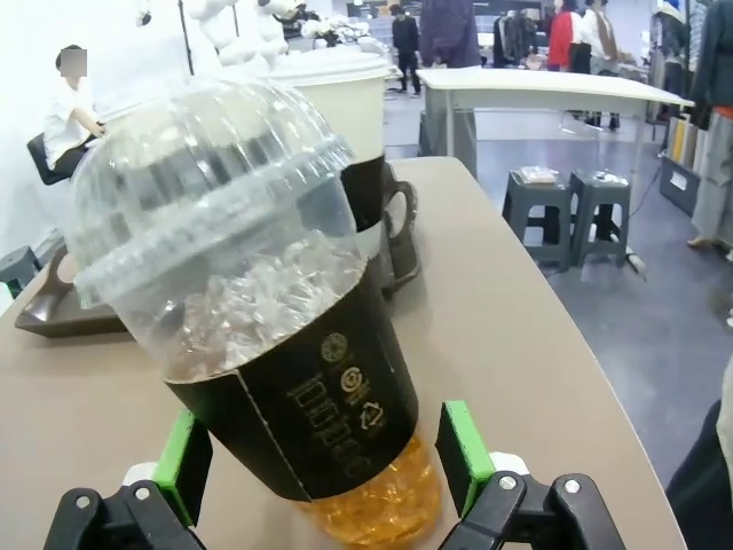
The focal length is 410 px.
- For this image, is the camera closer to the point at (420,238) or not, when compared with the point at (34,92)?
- yes
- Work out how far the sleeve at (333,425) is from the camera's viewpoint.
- approximately 113 millimetres
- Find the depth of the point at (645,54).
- approximately 3895 millimetres
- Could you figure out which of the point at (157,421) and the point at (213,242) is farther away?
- the point at (157,421)
